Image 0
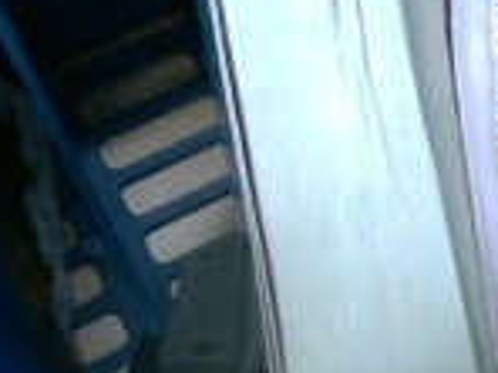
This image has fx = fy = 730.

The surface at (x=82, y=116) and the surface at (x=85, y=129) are 0.007 m apart.
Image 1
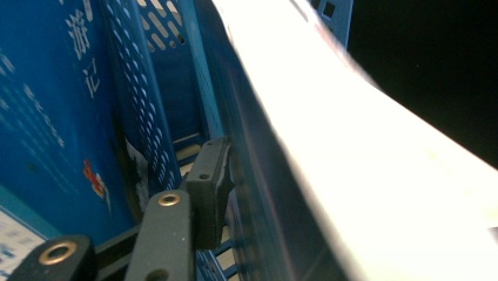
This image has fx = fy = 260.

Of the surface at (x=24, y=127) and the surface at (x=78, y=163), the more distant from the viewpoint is the surface at (x=78, y=163).
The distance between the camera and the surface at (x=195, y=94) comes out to 0.309 m.
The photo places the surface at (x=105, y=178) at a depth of 0.162 m.
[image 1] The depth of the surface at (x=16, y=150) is 0.079 m.
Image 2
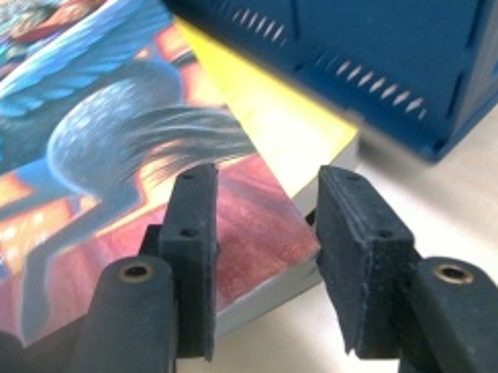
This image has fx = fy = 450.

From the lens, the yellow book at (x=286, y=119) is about 0.148 m away.
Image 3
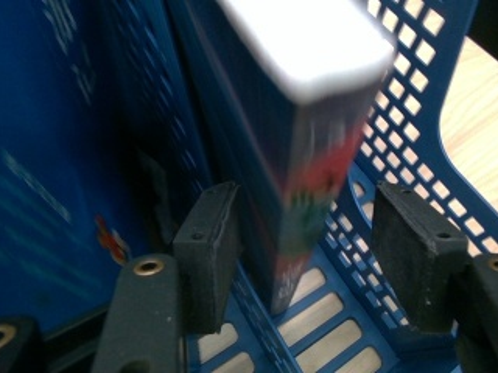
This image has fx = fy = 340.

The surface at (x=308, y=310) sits 0.260 m from the camera.
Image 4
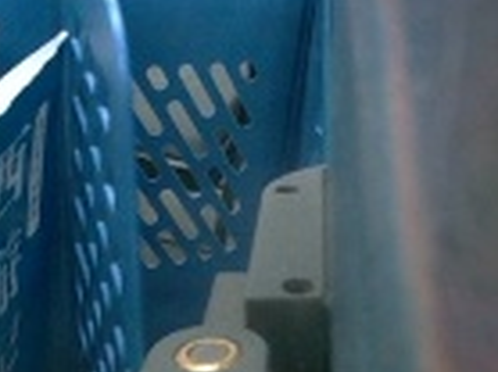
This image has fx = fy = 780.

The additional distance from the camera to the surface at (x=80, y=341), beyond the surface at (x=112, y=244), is 0.076 m.
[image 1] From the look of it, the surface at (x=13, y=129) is 0.080 m from the camera.
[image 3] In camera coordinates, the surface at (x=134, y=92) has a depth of 0.221 m.
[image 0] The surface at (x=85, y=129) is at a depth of 0.330 m.
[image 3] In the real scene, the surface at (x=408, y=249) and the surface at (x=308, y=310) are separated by 0.200 m, point to point.
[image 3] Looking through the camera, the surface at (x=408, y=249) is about 0.077 m away.
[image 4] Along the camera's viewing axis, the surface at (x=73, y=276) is 0.270 m out.
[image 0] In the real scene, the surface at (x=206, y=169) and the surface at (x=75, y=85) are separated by 0.072 m, point to point.
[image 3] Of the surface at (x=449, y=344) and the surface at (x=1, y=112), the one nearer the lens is the surface at (x=1, y=112).
